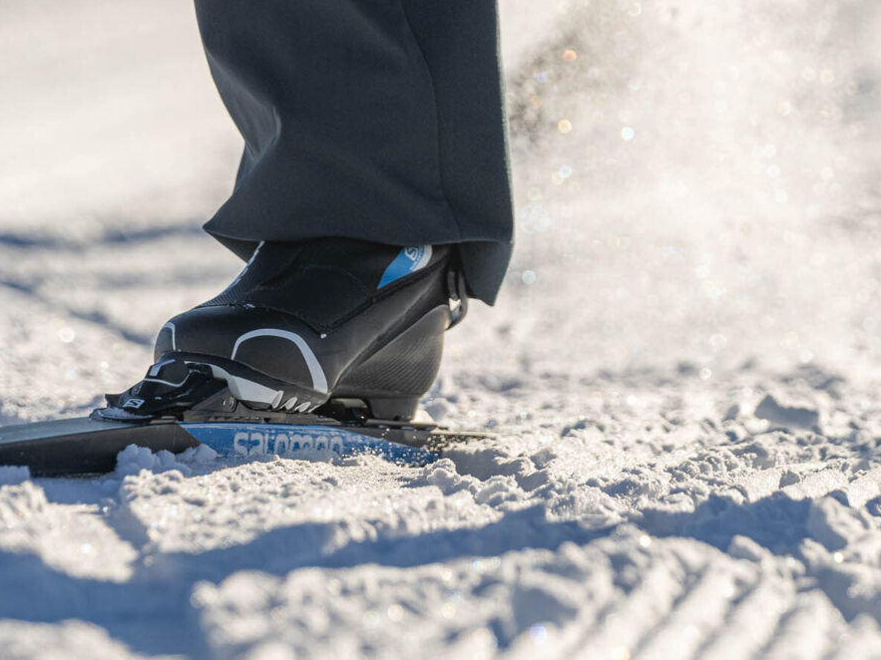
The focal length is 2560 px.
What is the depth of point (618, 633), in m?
1.561
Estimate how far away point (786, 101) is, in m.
2.669
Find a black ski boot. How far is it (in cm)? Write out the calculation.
Pixel: (319, 332)
Edges: (117, 401), (465, 301)
Size in pixels = √((465 - 117)² + (401 - 301)²) = 362 px
Actual size ≈ 26.3 cm
Depth = focal length × actual size / size in pixels = 2560 × 26.3 / 362 = 186.0 cm
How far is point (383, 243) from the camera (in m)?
1.877
